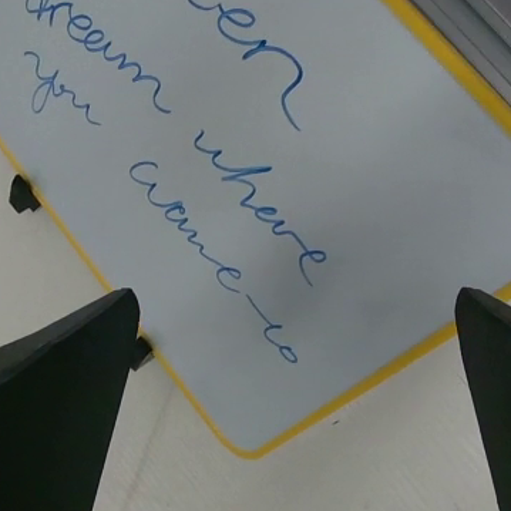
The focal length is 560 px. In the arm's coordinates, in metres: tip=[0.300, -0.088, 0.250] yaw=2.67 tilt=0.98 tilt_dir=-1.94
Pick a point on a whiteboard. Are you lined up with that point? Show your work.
Whiteboard: at (271, 145)
Spot straight below the gripper: (335, 297)
Gap right in the picture ~ -0.028 m
Gap up in the picture ~ 0.070 m
Picture right, in the arm's axes = (cos(yaw), sin(yaw)) = (cos(2.67), sin(2.67)) = (-0.891, 0.454)
Picture up, in the arm's axes = (-sin(yaw), cos(yaw)) = (-0.454, -0.891)
Move = gap right * picture right + gap up * picture up = -0.028 * (-0.891, 0.454) + 0.070 * (-0.454, -0.891) = (-0.007, -0.075) m
Goal = tip + move = (0.300, -0.088) + (-0.007, -0.075) = (0.293, -0.163) m
Distance to move = sqrt((-0.007)**2 + (-0.075)**2) = 0.075 m
Lined up (within 0.02 m)? 0.075 >= 0.02, so no
